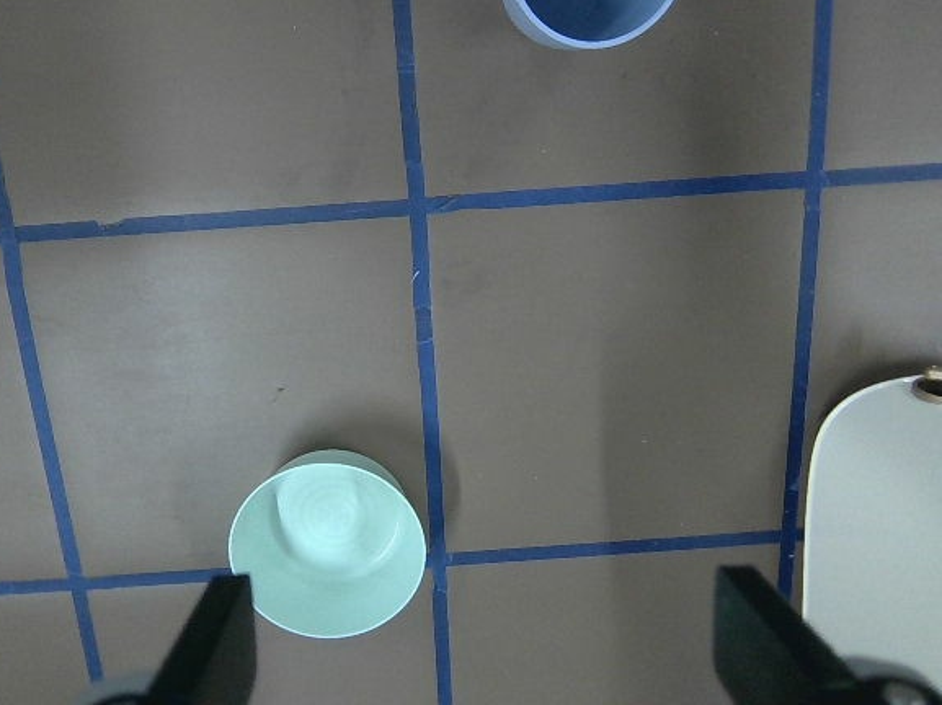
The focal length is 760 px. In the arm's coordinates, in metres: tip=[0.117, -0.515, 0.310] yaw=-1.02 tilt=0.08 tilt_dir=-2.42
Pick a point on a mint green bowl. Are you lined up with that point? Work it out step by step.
Mint green bowl: at (327, 540)
Where the gripper would land: (436, 311)
Error right in the image ≈ -0.075 m
Error up in the image ≈ -0.155 m
Image right, in the arm's axes = (cos(yaw), sin(yaw)) = (cos(-1.02), sin(-1.02)) = (0.523, -0.852)
Image up, in the arm's axes = (-sin(yaw), cos(yaw)) = (0.852, 0.523)
Move = error right × image right + error up × image up = -0.075 × (0.523, -0.852) + (-0.155) × (0.852, 0.523) = (-0.171, -0.017) m
Target = tip + move = (0.117, -0.515) + (-0.171, -0.017) = (-0.054, -0.532) m
Distance to move = √((-0.171)² + (-0.017)²) = 0.172 m
Lined up (within 0.02 m)? 0.172 ≥ 0.02, so no
